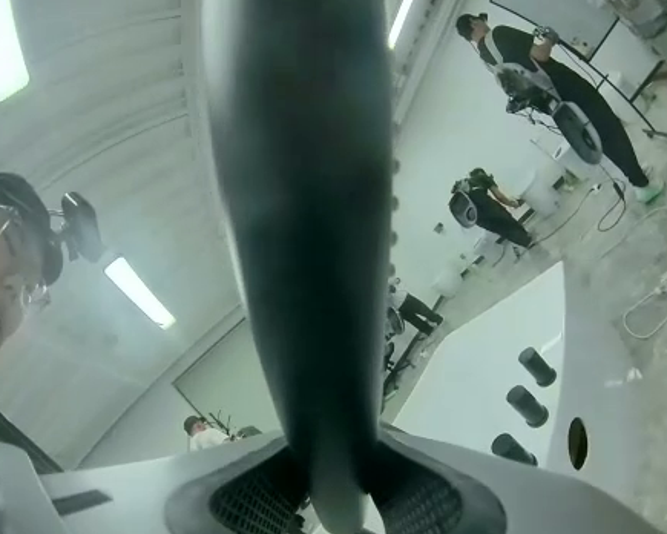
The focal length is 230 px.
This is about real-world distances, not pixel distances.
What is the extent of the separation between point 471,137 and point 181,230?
12.149ft

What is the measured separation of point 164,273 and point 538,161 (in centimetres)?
458.1

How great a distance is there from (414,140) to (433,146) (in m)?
0.307

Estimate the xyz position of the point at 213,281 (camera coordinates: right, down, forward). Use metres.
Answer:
(-1.509, 0.142, 2.785)

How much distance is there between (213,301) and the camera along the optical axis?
2.978m

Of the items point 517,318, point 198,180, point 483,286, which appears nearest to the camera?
point 517,318

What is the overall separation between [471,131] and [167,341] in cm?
487.4

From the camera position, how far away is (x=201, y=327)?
9.848ft

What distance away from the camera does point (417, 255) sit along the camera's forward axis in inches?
178.19

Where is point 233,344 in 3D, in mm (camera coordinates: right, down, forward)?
(-1476, 1085, 3128)

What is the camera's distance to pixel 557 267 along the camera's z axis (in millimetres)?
568

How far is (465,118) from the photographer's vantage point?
277.3cm

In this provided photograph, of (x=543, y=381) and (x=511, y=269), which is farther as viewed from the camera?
(x=511, y=269)

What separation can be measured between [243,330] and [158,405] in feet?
5.318

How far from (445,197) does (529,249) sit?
1.711 metres

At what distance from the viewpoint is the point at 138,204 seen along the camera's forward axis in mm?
1531

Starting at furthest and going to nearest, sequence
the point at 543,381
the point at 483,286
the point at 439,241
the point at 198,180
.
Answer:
the point at 439,241
the point at 483,286
the point at 198,180
the point at 543,381

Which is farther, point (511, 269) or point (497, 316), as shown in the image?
point (511, 269)

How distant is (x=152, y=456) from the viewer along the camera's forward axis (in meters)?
1.935

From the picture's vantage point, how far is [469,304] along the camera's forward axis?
2.788 metres

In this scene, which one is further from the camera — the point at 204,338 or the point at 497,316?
the point at 204,338

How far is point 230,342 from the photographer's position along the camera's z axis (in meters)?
3.135

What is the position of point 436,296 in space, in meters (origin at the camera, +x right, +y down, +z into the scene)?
(1.971, 0.525, 4.194)
